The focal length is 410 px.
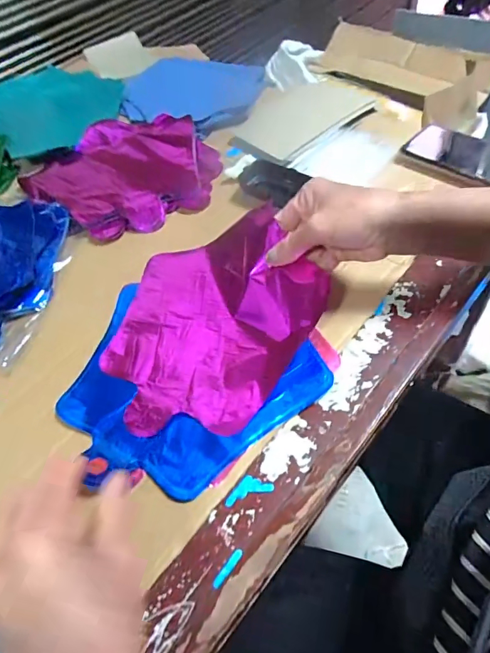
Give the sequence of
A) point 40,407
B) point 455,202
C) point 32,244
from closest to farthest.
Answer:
point 455,202, point 40,407, point 32,244

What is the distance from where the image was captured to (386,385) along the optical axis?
0.344m

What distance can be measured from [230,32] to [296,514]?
5.404ft

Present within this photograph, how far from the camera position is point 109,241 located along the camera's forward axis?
0.518 m

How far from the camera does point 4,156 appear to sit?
66.4cm

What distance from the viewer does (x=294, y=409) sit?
351 mm

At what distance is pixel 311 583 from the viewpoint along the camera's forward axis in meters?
0.504

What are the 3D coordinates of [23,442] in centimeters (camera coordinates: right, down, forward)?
(-19.5, 10.2, 36.8)

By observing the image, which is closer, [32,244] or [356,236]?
[356,236]

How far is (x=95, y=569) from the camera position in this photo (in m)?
0.229

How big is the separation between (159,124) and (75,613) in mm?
616

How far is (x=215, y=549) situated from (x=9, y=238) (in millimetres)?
441

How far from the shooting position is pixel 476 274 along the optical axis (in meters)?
0.389

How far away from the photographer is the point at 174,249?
0.498 m

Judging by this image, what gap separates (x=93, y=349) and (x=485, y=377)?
805 mm

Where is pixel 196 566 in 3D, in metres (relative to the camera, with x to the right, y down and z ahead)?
(-0.035, 0.171, 0.296)

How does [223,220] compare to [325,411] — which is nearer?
[325,411]

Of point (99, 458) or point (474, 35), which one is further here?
point (474, 35)

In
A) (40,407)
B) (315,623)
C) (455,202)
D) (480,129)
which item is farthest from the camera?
(480,129)

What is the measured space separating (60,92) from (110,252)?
44.6 cm

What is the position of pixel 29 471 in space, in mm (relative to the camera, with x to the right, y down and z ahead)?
(-180, 121, 348)

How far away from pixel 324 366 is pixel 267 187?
268mm

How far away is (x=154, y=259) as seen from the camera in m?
0.488
